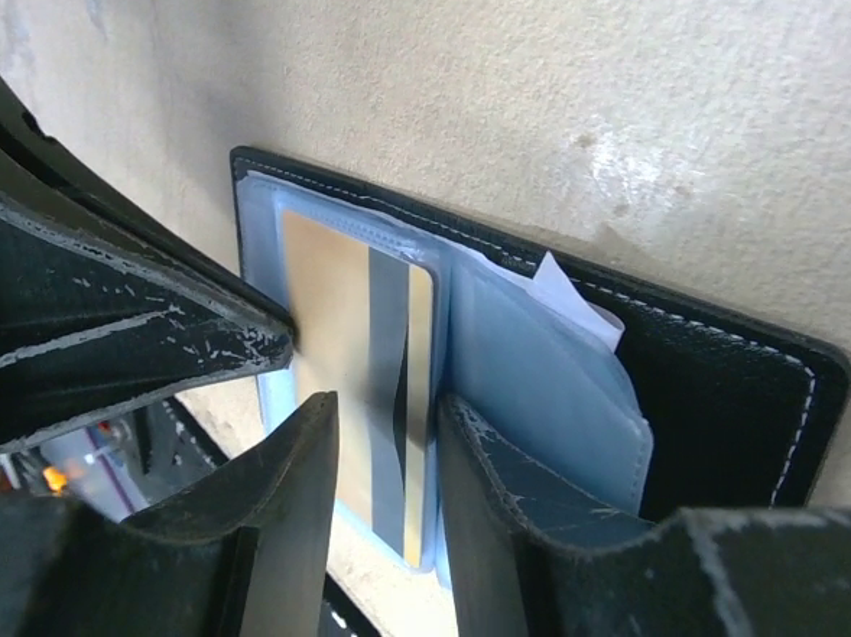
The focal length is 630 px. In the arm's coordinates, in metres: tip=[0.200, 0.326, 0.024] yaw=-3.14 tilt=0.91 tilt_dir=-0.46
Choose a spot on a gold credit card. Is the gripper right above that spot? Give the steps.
Gold credit card: pixel (357, 291)
Spot straight below the gripper: (397, 403)
Error right in the image: about -0.015 m
Error up in the image: about 0.024 m
Image right, in the arm's axes = (cos(yaw), sin(yaw)) = (cos(-3.14), sin(-3.14)) = (-1.000, -0.002)
Image up, in the arm's axes = (-sin(yaw), cos(yaw)) = (0.002, -1.000)
Move = error right * image right + error up * image up = -0.015 * (-1.000, -0.002) + 0.024 * (0.002, -1.000) = (0.015, -0.024) m
Target = tip + move = (0.200, 0.326) + (0.015, -0.024) = (0.215, 0.302) m
Distance to move = sqrt(0.015^2 + (-0.024)^2) = 0.028 m
Lined up (within 0.02 m)? 0.028 >= 0.02, so no
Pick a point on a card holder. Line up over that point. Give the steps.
Card holder: pixel (740, 384)
Spot straight below the gripper: (397, 403)
Error right in the image: about 0.067 m
Error up in the image: about 0.035 m
Image right, in the arm's axes = (cos(yaw), sin(yaw)) = (cos(-3.14), sin(-3.14)) = (-1.000, -0.002)
Image up, in the arm's axes = (-sin(yaw), cos(yaw)) = (0.002, -1.000)
Move = error right * image right + error up * image up = 0.067 * (-1.000, -0.002) + 0.035 * (0.002, -1.000) = (-0.067, -0.035) m
Target = tip + move = (0.200, 0.326) + (-0.067, -0.035) = (0.133, 0.291) m
Distance to move = sqrt((-0.067)^2 + (-0.035)^2) = 0.076 m
Lined up before moving (within 0.02 m)? 0.076 >= 0.02, so no
